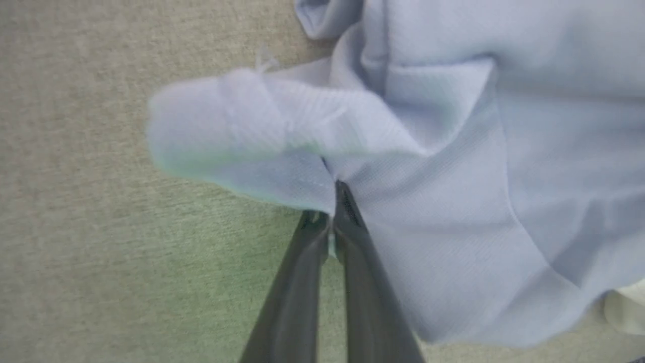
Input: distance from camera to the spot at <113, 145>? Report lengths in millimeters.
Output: Roughly 85 millimeters.
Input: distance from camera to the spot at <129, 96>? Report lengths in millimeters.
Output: Roughly 85 millimeters.
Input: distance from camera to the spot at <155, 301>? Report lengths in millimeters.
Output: Roughly 93 millimeters.
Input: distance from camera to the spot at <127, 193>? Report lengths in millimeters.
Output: Roughly 86 millimeters.
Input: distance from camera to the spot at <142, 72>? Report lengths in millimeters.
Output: Roughly 86 millimeters.
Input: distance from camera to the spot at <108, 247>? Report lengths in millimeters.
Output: Roughly 88 millimeters.
